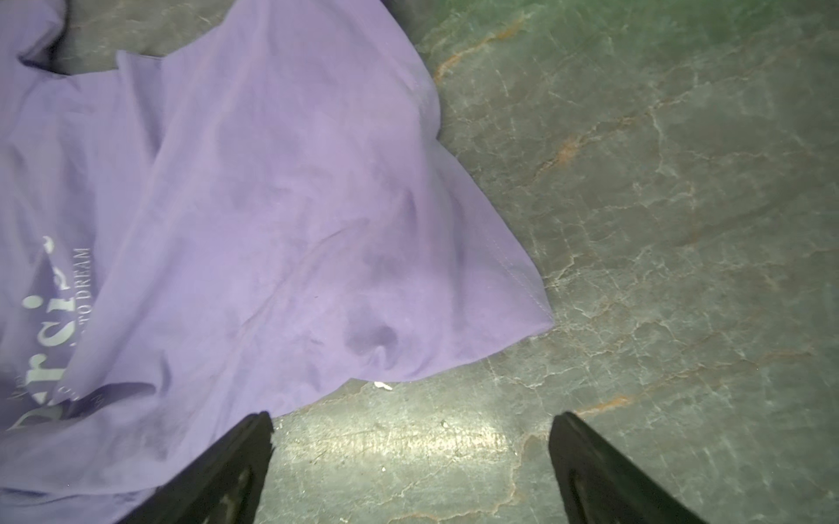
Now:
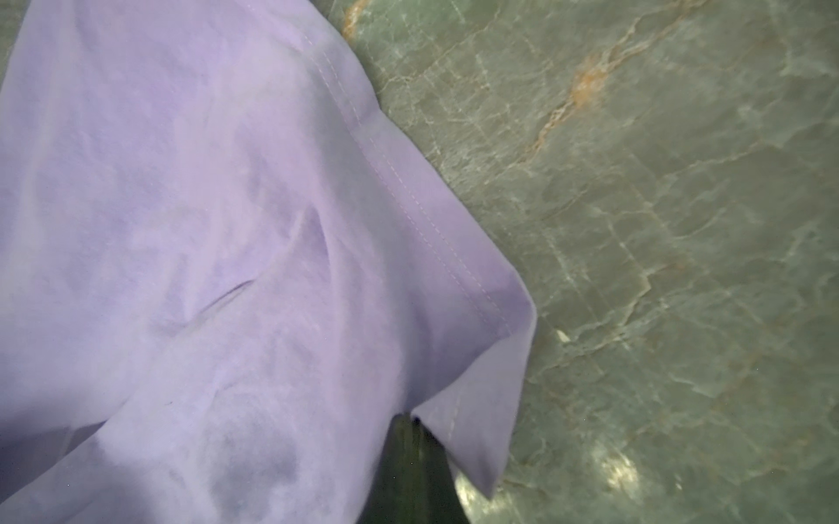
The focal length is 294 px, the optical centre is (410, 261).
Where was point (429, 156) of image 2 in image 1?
[474, 171]
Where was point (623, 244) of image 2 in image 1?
[566, 239]
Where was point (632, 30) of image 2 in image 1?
[594, 128]
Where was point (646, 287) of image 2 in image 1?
[572, 263]
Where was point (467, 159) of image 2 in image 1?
[495, 177]
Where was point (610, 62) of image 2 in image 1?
[580, 142]
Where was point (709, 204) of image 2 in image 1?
[609, 228]
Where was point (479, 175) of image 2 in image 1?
[500, 188]
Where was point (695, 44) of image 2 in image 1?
[622, 144]
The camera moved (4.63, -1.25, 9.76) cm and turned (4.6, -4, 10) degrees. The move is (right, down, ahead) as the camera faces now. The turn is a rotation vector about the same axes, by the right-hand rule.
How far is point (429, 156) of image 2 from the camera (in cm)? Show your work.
Same point in image 1: (474, 171)
Lens distortion: small
Without the rotation = (474, 171) rotated by (-4.6, 4, -10) degrees = (479, 184)
Shift in x = 479 - 429 = 50 px
Pixels from centre = 479 - 410 = 69 px
Depth = (focal length · move right - pixels from centre · move ahead) / shift = (294 · 4.63 - 69 · 9.76) / 50 = (1361.22 - 673.44) / 50 = 687.78 / 50 = 13.8 cm
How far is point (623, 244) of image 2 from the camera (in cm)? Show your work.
Same point in image 1: (566, 239)
Lens distortion: small
Without the rotation = (566, 239) rotated by (-4.6, 4, -10) degrees = (588, 233)
Shift in x = 588 - 623 = -35 px
Pixels from centre = 588 - 410 = 178 px
Depth = (focal length · move right - pixels from centre · move ahead) / shift = (294 · 4.63 - 178 · 9.76) / (-35) = (1361.22 - 1737.28) / (-35) = -376.06 / (-35) = 10.7 cm
